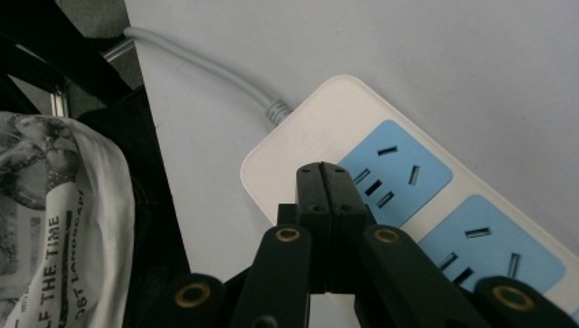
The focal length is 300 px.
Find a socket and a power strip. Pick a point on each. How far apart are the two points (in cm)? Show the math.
Socket: at (399, 174), depth ≈ 11.4 cm
Power strip: at (426, 197), depth ≈ 10.9 cm
Gap across the image ≈ 1.2 cm
Depth gap = 11.4 - 10.9 = 0.5 cm
Straight-line distance = sqrt(gap across the image^2 + depth gap^2) = sqrt(1.2^2 + 0.5^2) = 1.3 cm
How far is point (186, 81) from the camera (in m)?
0.201
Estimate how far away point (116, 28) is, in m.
1.477
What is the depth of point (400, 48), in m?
0.158
